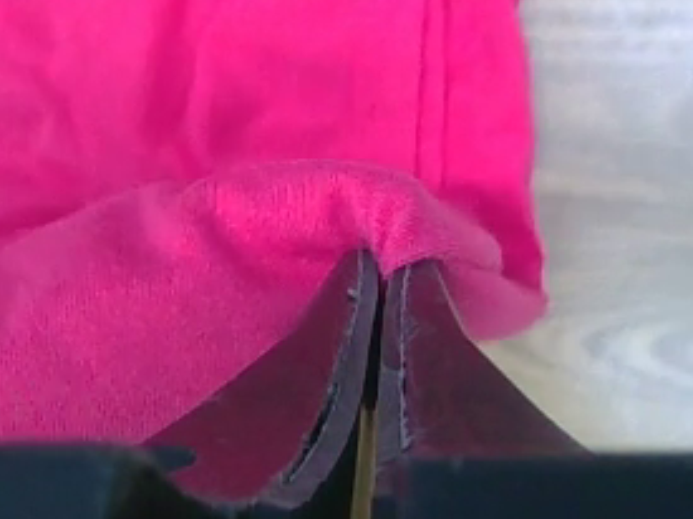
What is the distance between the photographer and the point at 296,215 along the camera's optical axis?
0.499 feet

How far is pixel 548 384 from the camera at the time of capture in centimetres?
30.7

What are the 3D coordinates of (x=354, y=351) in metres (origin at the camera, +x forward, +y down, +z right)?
(0.103, 0.009, 0.001)

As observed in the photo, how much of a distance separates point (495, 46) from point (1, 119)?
14.6 centimetres

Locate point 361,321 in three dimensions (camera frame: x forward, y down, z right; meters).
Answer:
(0.113, 0.007, 0.002)

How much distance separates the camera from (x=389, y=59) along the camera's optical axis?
0.281 metres

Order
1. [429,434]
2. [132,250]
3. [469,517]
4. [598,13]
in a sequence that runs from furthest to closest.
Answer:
1. [598,13]
2. [132,250]
3. [429,434]
4. [469,517]

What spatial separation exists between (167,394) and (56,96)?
16.0 cm

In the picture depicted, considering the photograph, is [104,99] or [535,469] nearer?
[535,469]

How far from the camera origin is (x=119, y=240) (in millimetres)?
170

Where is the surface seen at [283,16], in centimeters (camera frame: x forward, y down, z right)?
(27.9, -6.9, -1.8)

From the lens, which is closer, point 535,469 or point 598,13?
point 535,469

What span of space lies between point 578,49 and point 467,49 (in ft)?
0.112

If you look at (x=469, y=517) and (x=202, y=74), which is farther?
(x=202, y=74)

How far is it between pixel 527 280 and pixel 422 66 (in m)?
0.071

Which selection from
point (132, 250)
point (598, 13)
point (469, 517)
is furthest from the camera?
point (598, 13)

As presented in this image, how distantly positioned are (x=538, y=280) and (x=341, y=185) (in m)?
0.160

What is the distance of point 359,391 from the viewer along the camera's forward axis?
0.095m

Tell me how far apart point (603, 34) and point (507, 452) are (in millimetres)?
234

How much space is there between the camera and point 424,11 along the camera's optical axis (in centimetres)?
27.8

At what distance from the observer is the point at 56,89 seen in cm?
29.3

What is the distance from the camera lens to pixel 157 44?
286mm

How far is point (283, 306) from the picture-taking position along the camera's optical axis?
157 millimetres
